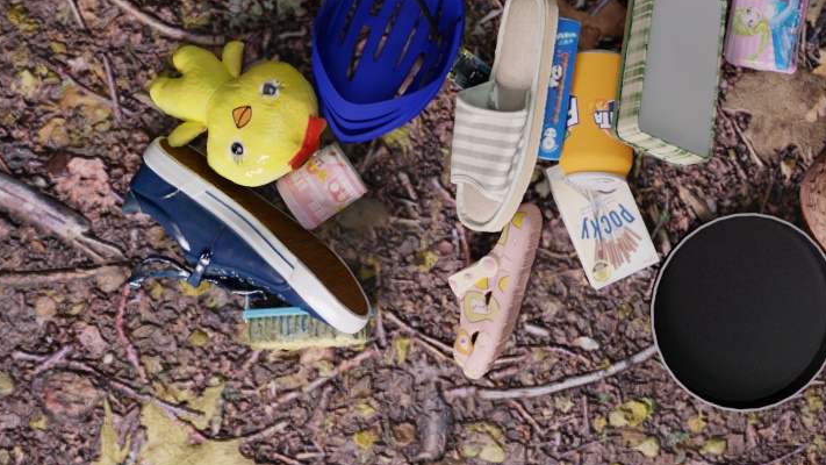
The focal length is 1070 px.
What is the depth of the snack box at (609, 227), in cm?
120.9
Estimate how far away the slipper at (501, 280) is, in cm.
116.7
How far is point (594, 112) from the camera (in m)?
1.125
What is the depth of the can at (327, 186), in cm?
114.3
